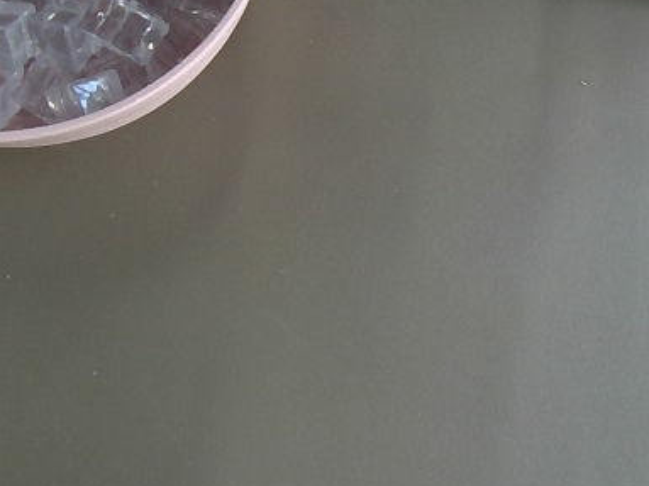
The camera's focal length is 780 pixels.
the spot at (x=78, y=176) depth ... 36.1 cm.
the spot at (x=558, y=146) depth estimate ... 37.3 cm.
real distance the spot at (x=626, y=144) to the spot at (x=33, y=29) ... 27.2 cm.
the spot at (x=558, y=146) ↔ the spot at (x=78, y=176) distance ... 22.6 cm.
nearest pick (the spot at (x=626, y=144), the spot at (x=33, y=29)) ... The spot at (x=33, y=29).
